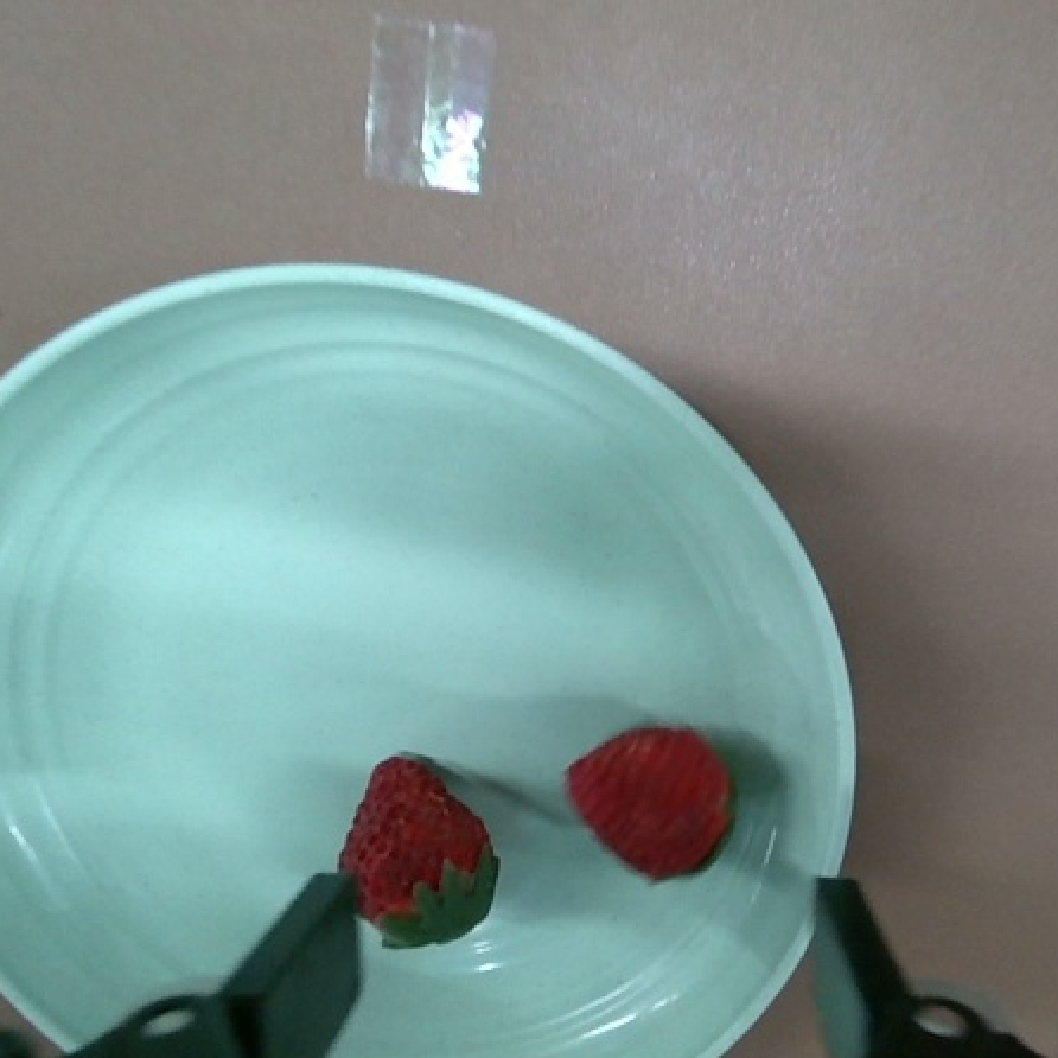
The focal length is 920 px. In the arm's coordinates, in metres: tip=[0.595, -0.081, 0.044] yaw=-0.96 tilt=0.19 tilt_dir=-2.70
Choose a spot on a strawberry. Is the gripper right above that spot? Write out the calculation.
Strawberry: at (423, 859)
Going straight down, the gripper lands at: (596, 828)
Offset right in the image: about -0.035 m
Offset up in the image: about -0.003 m
Image right, in the arm's axes = (cos(yaw), sin(yaw)) = (cos(-0.96), sin(-0.96)) = (0.574, -0.819)
Image up, in the arm's axes = (-sin(yaw), cos(yaw)) = (0.819, 0.574)
Move = offset right * image right + offset up * image up = -0.035 * (0.574, -0.819) + (-0.003) * (0.819, 0.574) = (-0.023, 0.027) m
Target = tip + move = (0.595, -0.081) + (-0.023, 0.027) = (0.572, -0.054) m
Length of the move = sqrt((-0.023)^2 + 0.027^2) = 0.035 m
Lined up (within 0.02 m)? 0.035 >= 0.02, so no
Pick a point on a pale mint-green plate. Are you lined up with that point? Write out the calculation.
Pale mint-green plate: at (290, 525)
Going straight down, the gripper lands at: (596, 828)
Offset right in the image: about -0.064 m
Offset up in the image: about 0.060 m
Image right, in the arm's axes = (cos(yaw), sin(yaw)) = (cos(-0.96), sin(-0.96)) = (0.574, -0.819)
Image up, in the arm's axes = (-sin(yaw), cos(yaw)) = (0.819, 0.574)
Move = offset right * image right + offset up * image up = -0.064 * (0.574, -0.819) + 0.060 * (0.819, 0.574) = (0.012, 0.087) m
Target = tip + move = (0.595, -0.081) + (0.012, 0.087) = (0.607, 0.006) m
Length of the move = sqrt(0.012^2 + 0.087^2) = 0.088 m
Lined up (within 0.02 m)? 0.088 >= 0.02, so no
